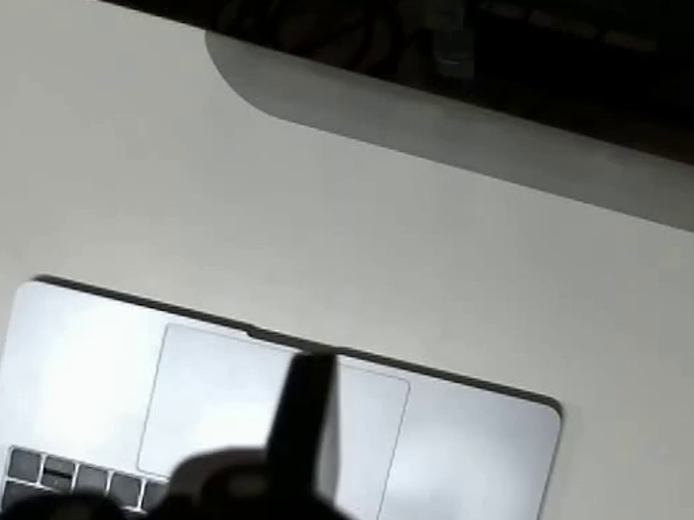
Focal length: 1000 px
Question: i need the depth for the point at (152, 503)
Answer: 553 mm

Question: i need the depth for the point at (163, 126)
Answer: 545 mm

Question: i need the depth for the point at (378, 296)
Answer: 539 mm

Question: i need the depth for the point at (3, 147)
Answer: 555 mm

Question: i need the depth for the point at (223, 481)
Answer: 116 mm

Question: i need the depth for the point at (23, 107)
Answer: 552 mm

